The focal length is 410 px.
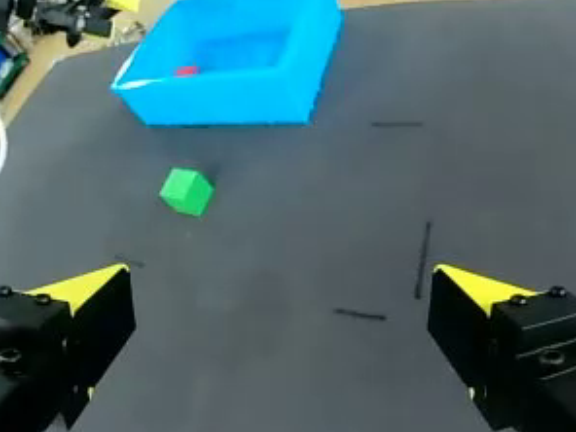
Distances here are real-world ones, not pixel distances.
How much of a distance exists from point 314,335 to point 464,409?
4.43 inches

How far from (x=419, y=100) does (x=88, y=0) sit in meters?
0.30

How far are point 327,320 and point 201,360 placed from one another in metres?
0.10

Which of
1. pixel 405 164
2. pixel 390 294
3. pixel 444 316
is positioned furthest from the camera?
pixel 405 164

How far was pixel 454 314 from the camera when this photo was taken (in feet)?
0.32

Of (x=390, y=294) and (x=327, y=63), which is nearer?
(x=390, y=294)

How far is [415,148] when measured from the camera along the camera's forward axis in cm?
31.8

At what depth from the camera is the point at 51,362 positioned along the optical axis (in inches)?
2.76

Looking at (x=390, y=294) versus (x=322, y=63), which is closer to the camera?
(x=390, y=294)

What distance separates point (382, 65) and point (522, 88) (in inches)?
5.57

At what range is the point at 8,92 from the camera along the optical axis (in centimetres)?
308.2

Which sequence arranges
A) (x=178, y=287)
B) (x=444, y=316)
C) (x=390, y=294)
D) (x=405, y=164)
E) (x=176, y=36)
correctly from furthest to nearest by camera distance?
1. (x=176, y=36)
2. (x=178, y=287)
3. (x=405, y=164)
4. (x=390, y=294)
5. (x=444, y=316)

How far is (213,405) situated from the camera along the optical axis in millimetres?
275

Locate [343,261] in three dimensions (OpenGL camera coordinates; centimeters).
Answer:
(4.0, -3.4, -29.7)

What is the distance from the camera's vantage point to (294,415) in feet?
0.83

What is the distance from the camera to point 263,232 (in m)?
0.34

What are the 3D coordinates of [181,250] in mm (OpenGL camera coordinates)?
(-94, -32, -361)

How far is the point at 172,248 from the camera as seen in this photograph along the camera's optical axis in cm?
36.7

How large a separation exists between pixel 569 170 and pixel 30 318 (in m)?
0.32

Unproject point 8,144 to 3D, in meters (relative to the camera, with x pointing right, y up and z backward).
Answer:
(-0.527, 0.106, -0.642)

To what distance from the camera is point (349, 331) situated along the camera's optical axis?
26.9 centimetres

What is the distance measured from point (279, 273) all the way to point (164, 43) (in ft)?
1.09

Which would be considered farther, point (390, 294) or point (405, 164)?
point (405, 164)
